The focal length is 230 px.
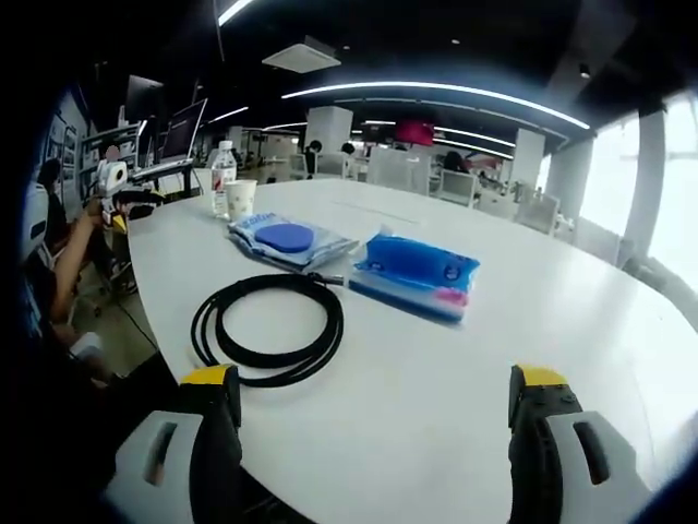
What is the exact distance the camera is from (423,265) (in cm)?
25.2

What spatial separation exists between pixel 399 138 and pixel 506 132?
10.406 ft

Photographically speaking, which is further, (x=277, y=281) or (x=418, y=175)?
(x=418, y=175)

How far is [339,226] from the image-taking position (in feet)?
1.554

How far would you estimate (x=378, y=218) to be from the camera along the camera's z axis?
570mm

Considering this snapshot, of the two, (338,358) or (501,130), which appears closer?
(338,358)

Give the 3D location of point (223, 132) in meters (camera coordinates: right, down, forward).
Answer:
(-3.465, -3.103, 3.906)

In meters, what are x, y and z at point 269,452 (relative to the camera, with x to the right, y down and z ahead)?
(-0.060, 0.110, 0.093)

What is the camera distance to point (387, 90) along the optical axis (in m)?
3.758

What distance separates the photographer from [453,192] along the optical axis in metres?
2.632

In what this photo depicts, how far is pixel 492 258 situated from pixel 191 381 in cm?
49.5

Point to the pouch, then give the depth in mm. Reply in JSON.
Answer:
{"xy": [416, 274], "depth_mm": 254}

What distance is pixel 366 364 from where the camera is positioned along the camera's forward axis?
0.565 feet

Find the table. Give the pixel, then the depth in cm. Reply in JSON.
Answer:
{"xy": [524, 328], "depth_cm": 23.1}

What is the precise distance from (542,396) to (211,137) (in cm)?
612.7

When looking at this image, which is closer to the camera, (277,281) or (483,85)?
(277,281)

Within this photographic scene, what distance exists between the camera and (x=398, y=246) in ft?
0.857

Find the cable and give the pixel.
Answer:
(267, 325)

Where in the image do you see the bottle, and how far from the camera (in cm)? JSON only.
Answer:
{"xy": [224, 179], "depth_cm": 40.9}

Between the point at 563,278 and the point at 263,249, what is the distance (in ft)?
1.966

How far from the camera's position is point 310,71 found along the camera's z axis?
3.053 m
